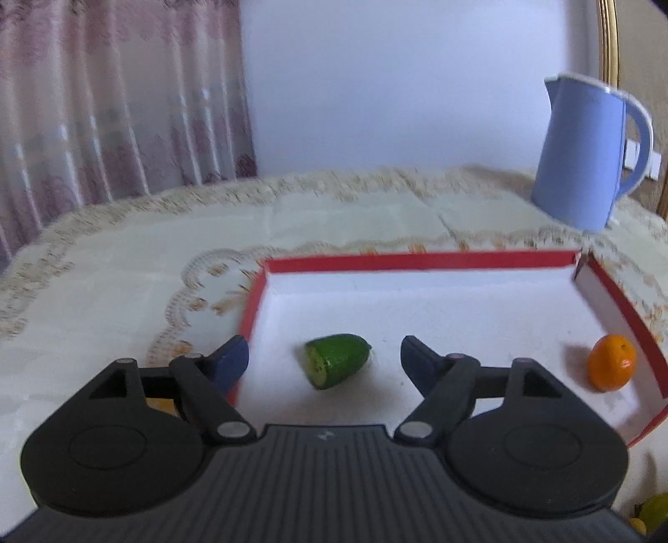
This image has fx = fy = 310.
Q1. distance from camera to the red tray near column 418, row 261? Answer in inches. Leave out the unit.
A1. 9.6

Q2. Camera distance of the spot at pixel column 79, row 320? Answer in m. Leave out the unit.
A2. 0.229

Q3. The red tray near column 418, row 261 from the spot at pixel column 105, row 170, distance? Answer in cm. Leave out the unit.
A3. 83.8

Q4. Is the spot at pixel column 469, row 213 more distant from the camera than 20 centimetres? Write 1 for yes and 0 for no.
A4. 1

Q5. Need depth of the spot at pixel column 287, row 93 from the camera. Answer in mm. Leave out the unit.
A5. 991

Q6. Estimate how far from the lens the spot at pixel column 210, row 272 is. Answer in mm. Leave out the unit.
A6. 289

